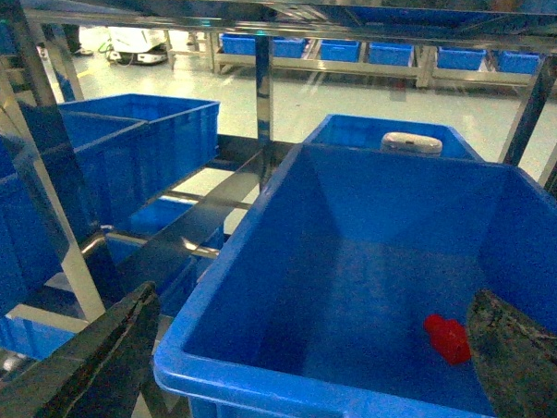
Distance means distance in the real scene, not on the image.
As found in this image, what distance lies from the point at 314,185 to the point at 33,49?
0.43 metres

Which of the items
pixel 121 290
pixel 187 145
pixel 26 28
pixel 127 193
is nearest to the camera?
pixel 26 28

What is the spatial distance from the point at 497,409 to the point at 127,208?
72.2 centimetres

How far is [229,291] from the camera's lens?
30.0 cm

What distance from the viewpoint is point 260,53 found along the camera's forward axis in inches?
37.00

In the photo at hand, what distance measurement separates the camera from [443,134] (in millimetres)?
937

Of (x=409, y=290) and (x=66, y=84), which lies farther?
(x=66, y=84)

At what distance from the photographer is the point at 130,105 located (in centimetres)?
117.6

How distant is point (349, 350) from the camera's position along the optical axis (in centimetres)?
45.1

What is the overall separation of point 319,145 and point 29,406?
1.933ft

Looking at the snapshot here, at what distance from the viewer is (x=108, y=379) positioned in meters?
0.07

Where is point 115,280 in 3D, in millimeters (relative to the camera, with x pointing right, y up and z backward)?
(-205, -90, -461)

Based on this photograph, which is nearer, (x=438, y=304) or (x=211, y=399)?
(x=211, y=399)

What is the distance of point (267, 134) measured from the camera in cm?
107.5

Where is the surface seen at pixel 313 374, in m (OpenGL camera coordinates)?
(0.040, -0.190, -0.419)

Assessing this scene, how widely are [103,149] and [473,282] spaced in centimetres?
62.7

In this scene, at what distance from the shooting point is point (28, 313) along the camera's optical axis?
0.51 m

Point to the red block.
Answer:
(448, 338)
